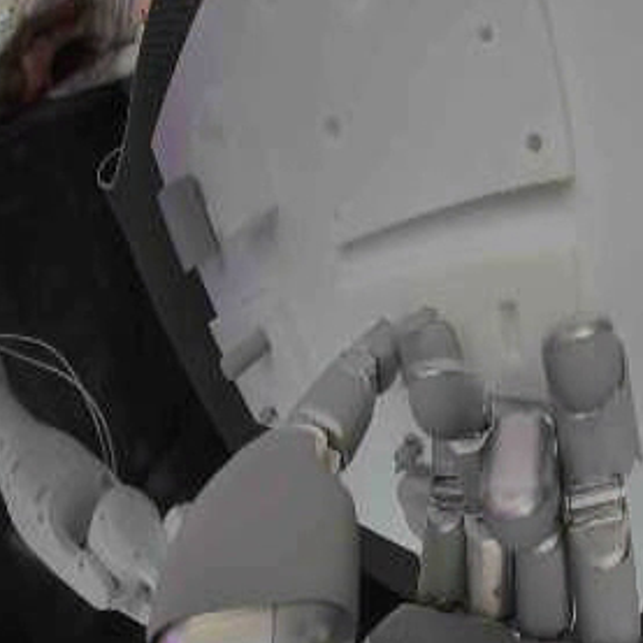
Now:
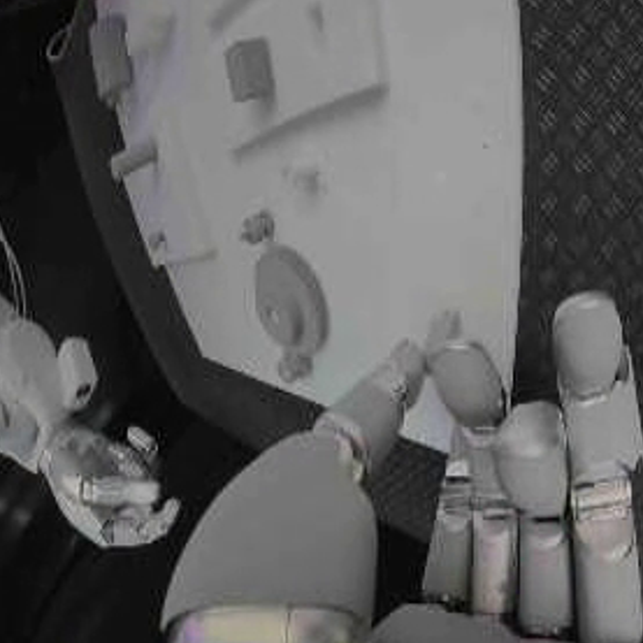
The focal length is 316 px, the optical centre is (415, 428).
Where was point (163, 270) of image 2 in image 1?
[261, 418]
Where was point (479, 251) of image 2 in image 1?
[641, 518]
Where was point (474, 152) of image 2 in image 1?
out of view
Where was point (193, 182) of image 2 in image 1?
[315, 378]
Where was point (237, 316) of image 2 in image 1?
[362, 489]
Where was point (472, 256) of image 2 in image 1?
[634, 519]
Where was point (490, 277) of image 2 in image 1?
out of view
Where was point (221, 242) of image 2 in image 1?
hidden
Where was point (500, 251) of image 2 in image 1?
out of view
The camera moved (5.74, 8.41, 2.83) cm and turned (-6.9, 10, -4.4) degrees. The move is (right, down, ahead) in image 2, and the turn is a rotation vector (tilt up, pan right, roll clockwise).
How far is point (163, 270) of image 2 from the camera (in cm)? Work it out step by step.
Same point in image 1: (261, 418)
Lens distortion: too large to triangulate
Depth by eye: about 29.0 cm
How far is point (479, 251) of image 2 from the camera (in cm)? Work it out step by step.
Same point in image 1: (641, 518)
Lens distortion: too large to triangulate
Depth by eye: about 12.1 cm
